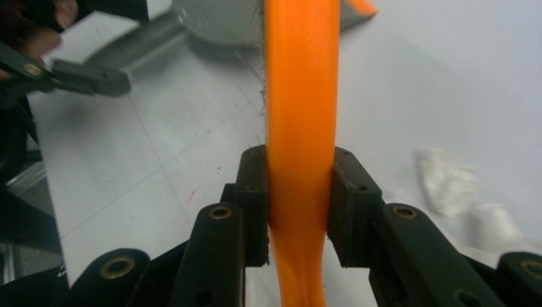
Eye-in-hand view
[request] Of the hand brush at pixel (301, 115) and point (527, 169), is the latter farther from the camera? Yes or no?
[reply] Yes
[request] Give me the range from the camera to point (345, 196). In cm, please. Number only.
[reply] 7.7
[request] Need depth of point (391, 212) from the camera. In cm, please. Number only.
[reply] 7.1
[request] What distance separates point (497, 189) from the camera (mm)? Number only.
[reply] 163
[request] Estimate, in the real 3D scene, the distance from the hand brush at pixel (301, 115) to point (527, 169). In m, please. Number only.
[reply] 0.165
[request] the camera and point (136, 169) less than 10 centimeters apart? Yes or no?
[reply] No
